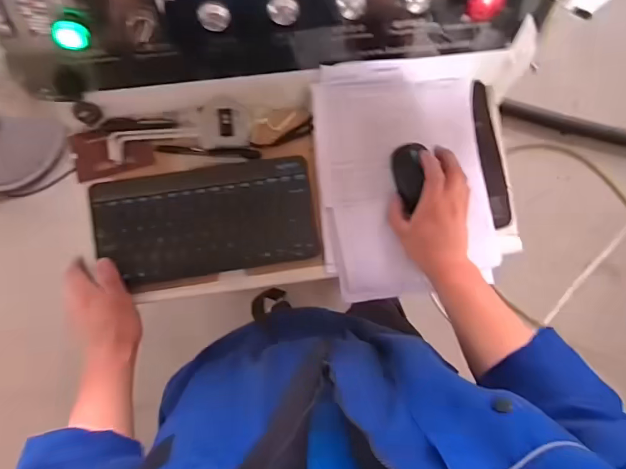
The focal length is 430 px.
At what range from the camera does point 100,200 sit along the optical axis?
556 mm

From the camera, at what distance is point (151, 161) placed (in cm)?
59.2

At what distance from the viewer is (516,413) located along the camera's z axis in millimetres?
303

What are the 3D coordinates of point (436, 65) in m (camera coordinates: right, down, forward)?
(0.167, -0.228, 0.584)

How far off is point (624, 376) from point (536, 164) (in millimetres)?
874

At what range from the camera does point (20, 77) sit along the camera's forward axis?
496 mm

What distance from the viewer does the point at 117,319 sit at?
51.8 cm

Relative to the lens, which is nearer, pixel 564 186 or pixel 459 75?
pixel 459 75

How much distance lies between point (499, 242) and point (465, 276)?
0.449 ft

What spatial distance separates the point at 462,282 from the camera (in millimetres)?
490

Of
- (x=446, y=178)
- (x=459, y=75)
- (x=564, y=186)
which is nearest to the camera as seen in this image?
(x=446, y=178)

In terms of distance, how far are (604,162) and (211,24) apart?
1.558 m

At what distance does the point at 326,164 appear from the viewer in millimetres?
579

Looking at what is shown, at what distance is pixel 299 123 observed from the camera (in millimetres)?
596

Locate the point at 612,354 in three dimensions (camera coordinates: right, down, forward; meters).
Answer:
(1.141, 0.456, 1.637)

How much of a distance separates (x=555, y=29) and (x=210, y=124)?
1356mm

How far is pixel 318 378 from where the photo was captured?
39.4cm

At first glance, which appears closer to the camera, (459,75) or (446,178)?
(446,178)

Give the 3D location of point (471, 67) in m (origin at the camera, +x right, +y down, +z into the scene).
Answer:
(0.217, -0.229, 0.590)

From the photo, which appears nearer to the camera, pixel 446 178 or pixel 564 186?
pixel 446 178

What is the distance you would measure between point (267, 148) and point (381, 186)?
16.2cm

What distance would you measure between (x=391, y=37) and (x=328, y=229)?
9.83 inches

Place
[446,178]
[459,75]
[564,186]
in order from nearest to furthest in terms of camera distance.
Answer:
[446,178], [459,75], [564,186]
